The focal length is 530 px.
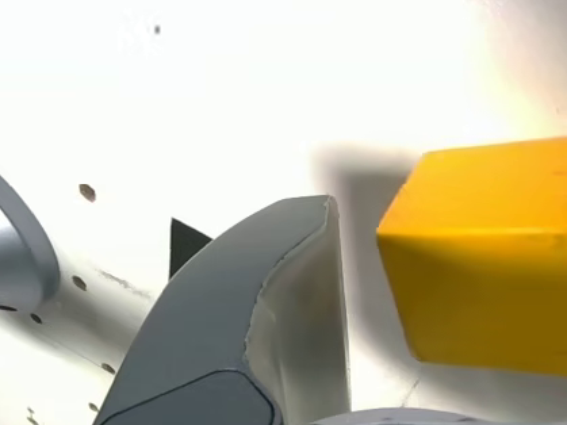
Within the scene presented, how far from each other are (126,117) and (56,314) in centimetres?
16.3

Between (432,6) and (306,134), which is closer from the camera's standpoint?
(432,6)

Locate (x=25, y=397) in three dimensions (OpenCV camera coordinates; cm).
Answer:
(-19.8, 14.2, 41.3)

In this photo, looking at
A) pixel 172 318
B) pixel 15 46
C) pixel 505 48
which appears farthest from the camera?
pixel 15 46

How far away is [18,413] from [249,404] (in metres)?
0.455

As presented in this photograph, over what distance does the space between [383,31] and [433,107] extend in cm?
2.2

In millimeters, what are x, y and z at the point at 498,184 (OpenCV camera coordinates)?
(47, -6, 113)

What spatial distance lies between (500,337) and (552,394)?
77 mm

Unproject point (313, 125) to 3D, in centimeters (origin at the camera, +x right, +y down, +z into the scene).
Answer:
(0.9, -2.5, 15.5)

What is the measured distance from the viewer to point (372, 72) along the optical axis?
0.451 feet

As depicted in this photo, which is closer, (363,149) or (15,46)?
(363,149)

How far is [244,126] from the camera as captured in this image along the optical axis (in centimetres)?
16.7

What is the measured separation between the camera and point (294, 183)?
0.170 metres

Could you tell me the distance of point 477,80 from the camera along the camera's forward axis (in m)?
0.125

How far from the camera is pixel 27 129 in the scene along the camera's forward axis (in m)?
0.220

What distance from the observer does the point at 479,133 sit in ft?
0.432

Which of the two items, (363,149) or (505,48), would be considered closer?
(505,48)

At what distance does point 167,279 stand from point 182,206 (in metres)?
0.046

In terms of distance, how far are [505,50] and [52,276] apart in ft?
0.773

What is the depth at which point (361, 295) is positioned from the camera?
7.20 inches

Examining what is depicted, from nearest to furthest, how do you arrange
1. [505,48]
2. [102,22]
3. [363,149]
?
[505,48] → [363,149] → [102,22]

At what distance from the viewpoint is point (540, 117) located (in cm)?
12.2

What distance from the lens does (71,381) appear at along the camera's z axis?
350mm
